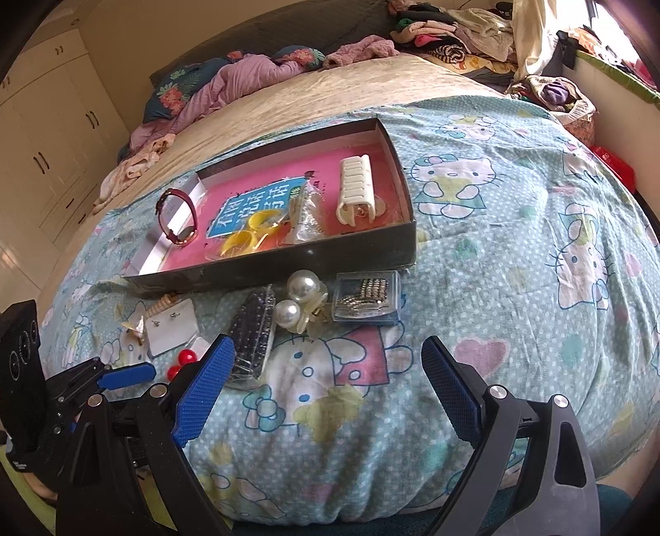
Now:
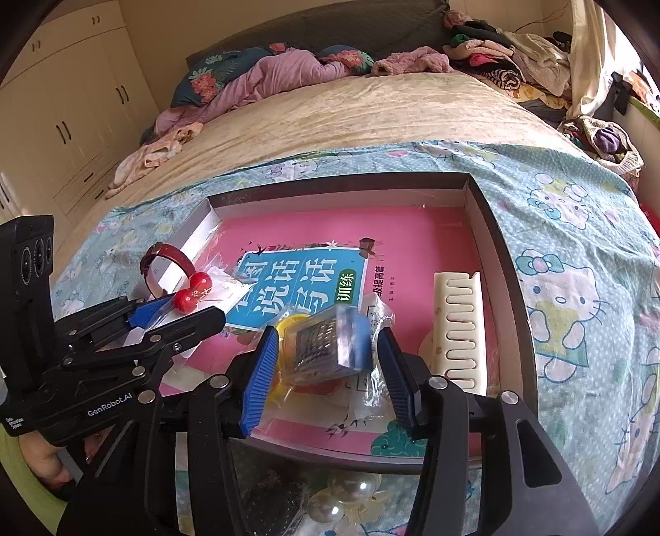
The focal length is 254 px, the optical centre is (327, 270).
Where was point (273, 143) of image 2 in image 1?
[240, 135]
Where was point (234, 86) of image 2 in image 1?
[200, 96]
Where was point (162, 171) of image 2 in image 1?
[146, 177]
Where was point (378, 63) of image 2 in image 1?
[328, 57]
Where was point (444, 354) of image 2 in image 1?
[343, 189]
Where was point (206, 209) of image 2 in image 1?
[196, 180]
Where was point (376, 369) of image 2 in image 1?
[310, 214]
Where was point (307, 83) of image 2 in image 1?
[265, 84]
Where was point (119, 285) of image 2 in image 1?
[126, 255]
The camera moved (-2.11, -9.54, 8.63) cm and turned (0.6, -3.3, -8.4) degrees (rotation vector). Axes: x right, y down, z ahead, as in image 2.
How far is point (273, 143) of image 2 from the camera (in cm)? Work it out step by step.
Same point in image 1: (240, 135)
Lens distortion: too large to triangulate
Depth ~ 47.2 cm
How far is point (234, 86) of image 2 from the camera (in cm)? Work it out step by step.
Same point in image 1: (200, 96)
Lens distortion: too large to triangulate
Depth ~ 104.9 cm
